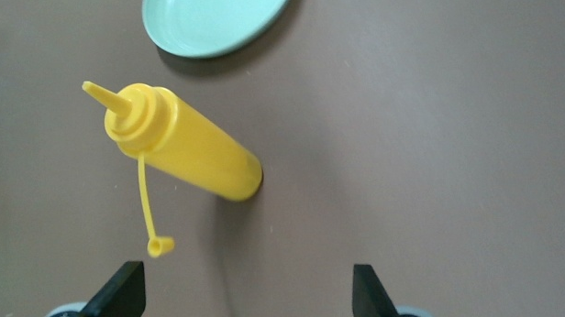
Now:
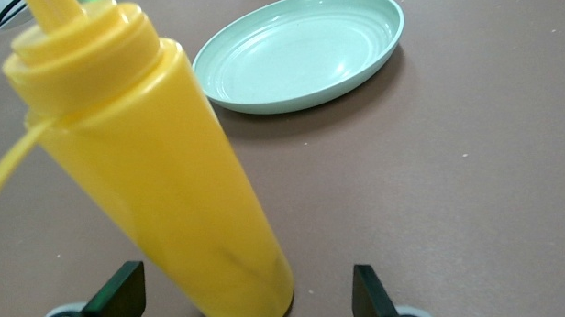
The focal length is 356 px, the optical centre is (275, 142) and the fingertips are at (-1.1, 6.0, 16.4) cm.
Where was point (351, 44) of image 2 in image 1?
out of view
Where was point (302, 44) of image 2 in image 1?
out of view
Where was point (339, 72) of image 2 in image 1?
[264, 2]
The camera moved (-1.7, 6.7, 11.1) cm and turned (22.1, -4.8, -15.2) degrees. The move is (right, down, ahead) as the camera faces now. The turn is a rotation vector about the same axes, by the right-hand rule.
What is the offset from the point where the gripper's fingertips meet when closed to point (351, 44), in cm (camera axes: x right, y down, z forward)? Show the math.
In image 1: out of view, so can't triangulate
Depth by eye: about 32.5 cm
Right of the camera = (x - centre x) * depth / focal length = (351 - 275) * 32.5 / 356 = 6.9 cm
Down from the camera = (y - centre y) * depth / focal length = (44 - 142) * 32.5 / 356 = -8.9 cm
From the fingertips = (right, down, depth) - fingertips = (6.9, -8.9, 32.5) - (-1.1, 6.0, 16.4) = (8.0, -14.9, 16.1) cm
Between the fingers? no
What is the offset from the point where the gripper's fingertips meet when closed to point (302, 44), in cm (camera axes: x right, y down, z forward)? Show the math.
In image 1: out of view, so can't triangulate
Depth by eye: about 35.3 cm
Right of the camera = (x - centre x) * depth / focal length = (302 - 275) * 35.3 / 356 = 2.7 cm
Down from the camera = (y - centre y) * depth / focal length = (44 - 142) * 35.3 / 356 = -9.7 cm
From the fingertips = (right, down, depth) - fingertips = (2.7, -9.7, 35.3) - (-1.1, 6.0, 16.4) = (3.8, -15.7, 18.9) cm
Between the fingers? no
